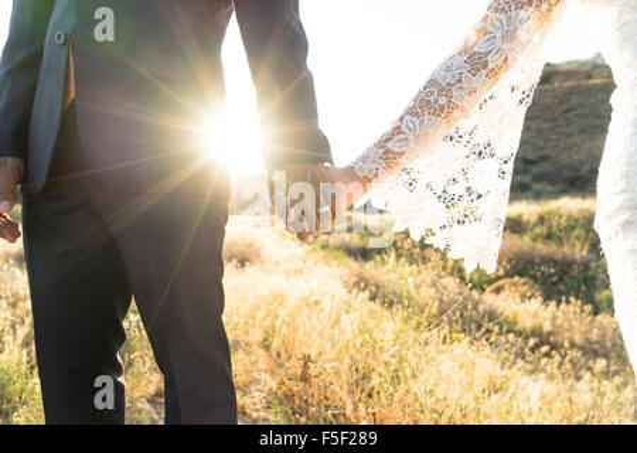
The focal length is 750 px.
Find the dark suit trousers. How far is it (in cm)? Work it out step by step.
Position in the image: (105, 282)
Edges: (62, 121), (179, 421)
Size in pixels = sqrt((179 - 62)^2 + (421 - 121)^2) = 322 px
Physical size: about 63.0 cm
Depth = focal length * physical size / size in pixels = 750 * 63.0 / 322 = 146.7 cm
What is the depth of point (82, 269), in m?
1.522
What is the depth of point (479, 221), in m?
1.823
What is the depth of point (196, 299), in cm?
143.3
